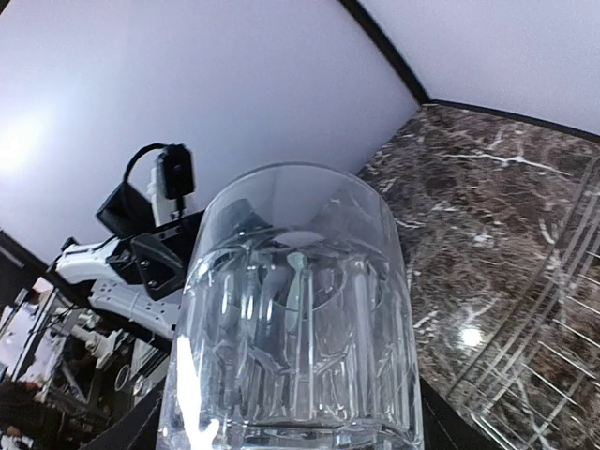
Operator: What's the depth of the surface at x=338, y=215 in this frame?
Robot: 9.1 centimetres
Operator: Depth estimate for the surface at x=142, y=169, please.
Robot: 66.4 centimetres
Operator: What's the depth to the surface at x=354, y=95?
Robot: 73.3 centimetres
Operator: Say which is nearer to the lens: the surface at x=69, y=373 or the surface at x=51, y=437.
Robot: The surface at x=51, y=437
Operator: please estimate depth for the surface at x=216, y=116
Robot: 67.1 centimetres
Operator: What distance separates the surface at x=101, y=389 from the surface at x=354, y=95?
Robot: 374.4 centimetres
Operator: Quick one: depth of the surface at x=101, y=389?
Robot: 282.2 centimetres
